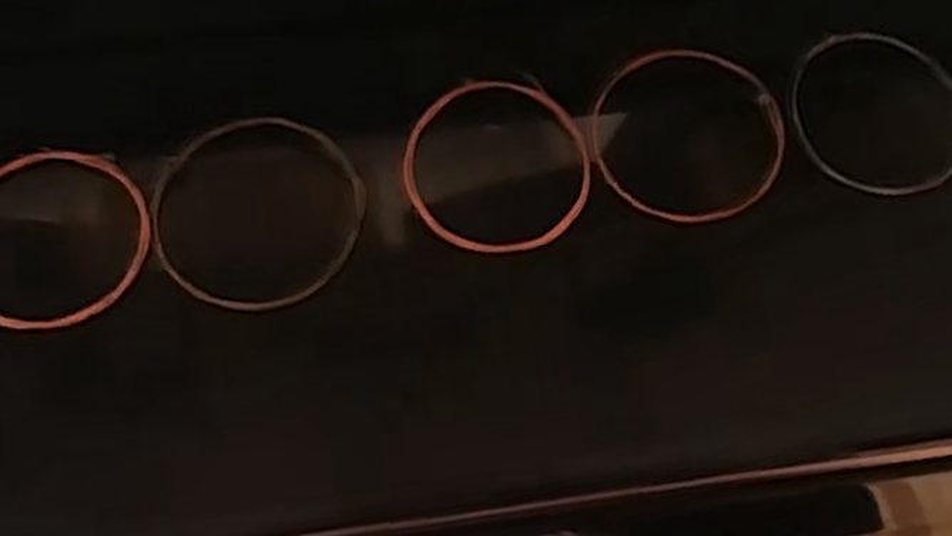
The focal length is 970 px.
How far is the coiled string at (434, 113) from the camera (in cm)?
36.9
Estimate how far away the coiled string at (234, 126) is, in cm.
34.9
